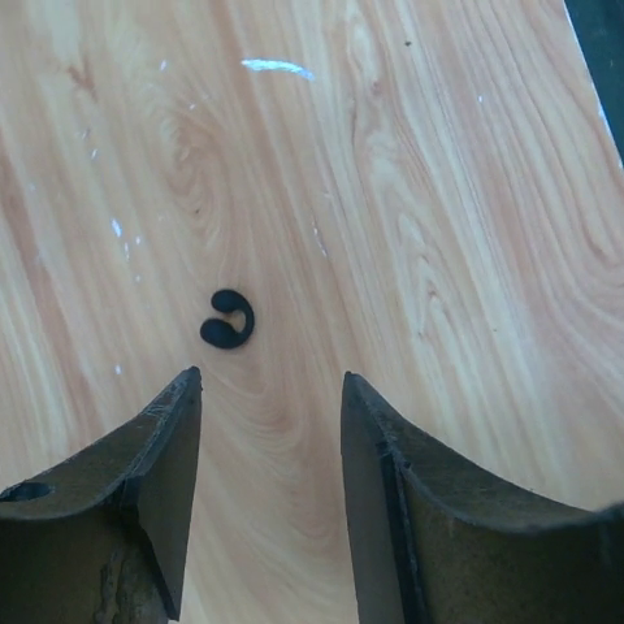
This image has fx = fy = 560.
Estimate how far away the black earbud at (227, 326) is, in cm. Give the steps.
Actual size ≈ 2.6 cm
Endpoints: (219, 347), (240, 294)
Size in pixels = √((240 − 219)² + (347 − 294)²) = 57 px
Distance = focal length × actual size / size in pixels = 560 × 2.6 / 57 = 25.5 cm
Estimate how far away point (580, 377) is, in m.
0.218
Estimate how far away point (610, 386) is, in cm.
21.5
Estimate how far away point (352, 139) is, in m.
0.237
